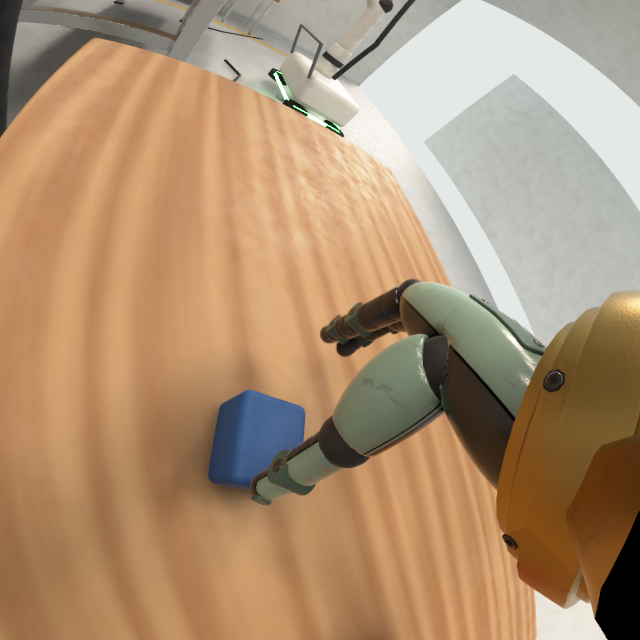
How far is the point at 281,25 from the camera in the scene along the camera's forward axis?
4480 mm

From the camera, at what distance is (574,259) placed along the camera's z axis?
5570 mm

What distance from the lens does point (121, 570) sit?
0.091 m

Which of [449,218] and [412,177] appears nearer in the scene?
[412,177]

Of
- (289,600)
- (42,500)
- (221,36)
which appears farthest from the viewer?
(221,36)

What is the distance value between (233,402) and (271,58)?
4711mm

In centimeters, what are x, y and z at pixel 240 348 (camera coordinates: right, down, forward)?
(-5.4, 1.9, 20.2)

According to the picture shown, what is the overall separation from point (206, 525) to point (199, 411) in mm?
67

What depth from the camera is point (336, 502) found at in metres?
0.193

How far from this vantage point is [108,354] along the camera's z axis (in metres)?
0.141

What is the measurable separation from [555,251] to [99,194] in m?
8.522

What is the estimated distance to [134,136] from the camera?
212 millimetres

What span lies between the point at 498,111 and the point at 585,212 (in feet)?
13.711

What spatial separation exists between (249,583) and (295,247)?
27.7cm

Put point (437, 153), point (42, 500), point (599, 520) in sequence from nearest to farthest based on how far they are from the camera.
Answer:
1. point (599, 520)
2. point (42, 500)
3. point (437, 153)

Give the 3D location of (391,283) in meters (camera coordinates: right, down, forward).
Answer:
(0.093, -0.048, 0.390)

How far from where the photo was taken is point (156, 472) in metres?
0.131

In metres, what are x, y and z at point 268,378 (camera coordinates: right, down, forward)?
(-0.036, 0.040, 0.207)

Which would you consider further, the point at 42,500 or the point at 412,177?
the point at 412,177

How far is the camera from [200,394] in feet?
0.555

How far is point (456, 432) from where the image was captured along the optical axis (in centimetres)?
6.4

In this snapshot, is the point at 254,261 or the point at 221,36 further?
the point at 221,36

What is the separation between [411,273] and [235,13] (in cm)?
720.1
